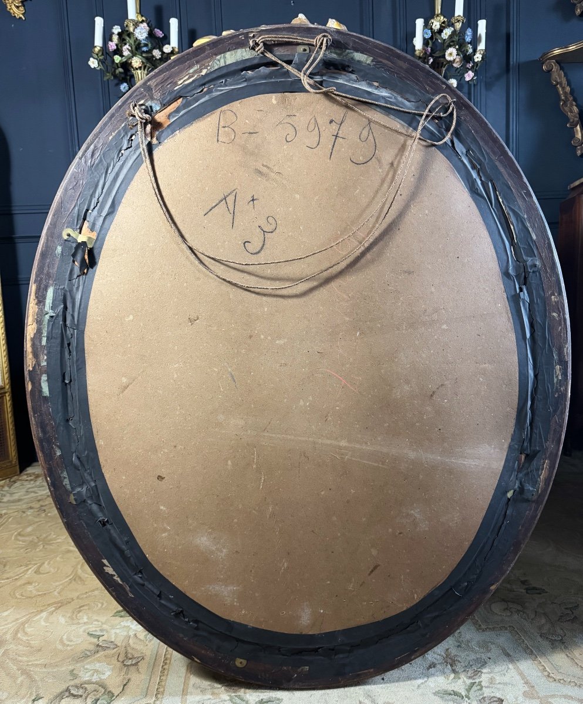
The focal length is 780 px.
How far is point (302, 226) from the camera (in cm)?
126.4
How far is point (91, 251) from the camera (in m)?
1.265
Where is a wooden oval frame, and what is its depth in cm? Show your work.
Location: (528, 468)
Opposite edges: (311, 685), (321, 29)
Size in pixels = √((321 - 311)² + (685 - 29)²) = 656 px
Actual size ≈ 108.0 cm
Distance = focal length × actual size / size in pixels = 780 × 108.0 / 656 = 128.4 cm
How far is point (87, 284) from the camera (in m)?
1.267
